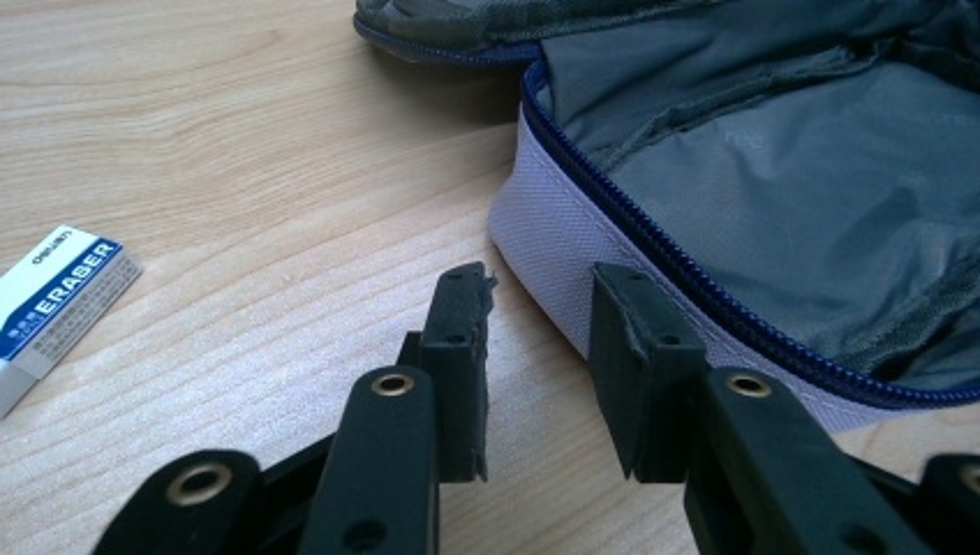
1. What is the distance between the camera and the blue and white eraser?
~11.1 cm
